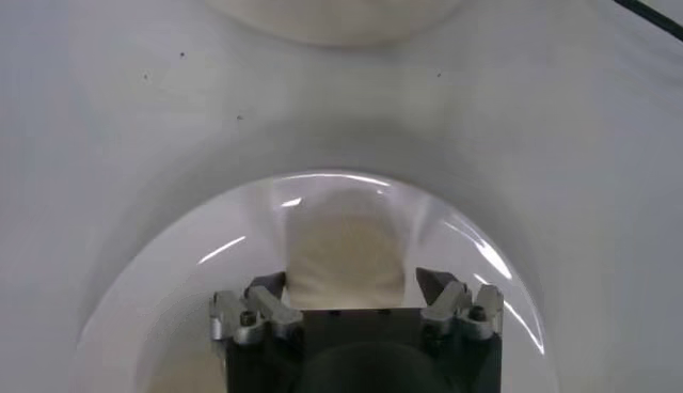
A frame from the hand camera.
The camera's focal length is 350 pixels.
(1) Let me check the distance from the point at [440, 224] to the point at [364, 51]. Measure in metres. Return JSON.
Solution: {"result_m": 0.143}
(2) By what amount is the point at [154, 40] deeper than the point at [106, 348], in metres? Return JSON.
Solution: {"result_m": 0.036}
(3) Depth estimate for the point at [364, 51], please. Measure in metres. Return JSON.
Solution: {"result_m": 0.269}
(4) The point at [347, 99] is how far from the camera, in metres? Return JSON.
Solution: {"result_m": 0.265}
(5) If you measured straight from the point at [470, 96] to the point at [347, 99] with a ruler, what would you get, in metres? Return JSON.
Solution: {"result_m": 0.098}
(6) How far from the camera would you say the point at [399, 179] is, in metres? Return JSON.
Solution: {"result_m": 0.267}
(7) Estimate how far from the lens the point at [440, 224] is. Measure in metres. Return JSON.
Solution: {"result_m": 0.246}
